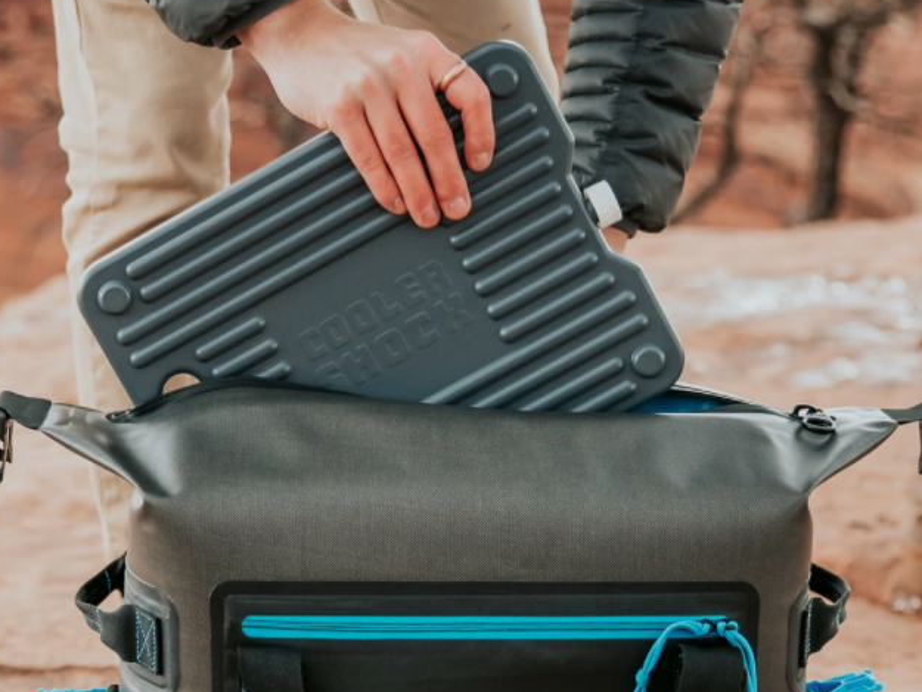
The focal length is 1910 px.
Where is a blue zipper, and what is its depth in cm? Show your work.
Position in the image: (522, 632)
Opposite edges: (245, 616), (756, 654)
Apparent size = √((756 − 245)² + (654 − 616)²) = 512 px
True size ≈ 27.8 cm
Distance from the camera = focal length × true size ÷ apparent size = 1910 × 27.8 ÷ 512 = 103.7 cm
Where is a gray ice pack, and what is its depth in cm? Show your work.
Position in the image: (397, 282)
Opposite edges: (78, 295), (640, 275)
Apparent size = √((640 − 78)² + (295 − 275)²) = 562 px
True size ≈ 33.9 cm
Distance from the camera = focal length × true size ÷ apparent size = 1910 × 33.9 ÷ 562 = 115.2 cm
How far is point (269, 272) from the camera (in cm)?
115.0
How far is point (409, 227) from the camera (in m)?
1.150
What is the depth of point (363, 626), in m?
1.042
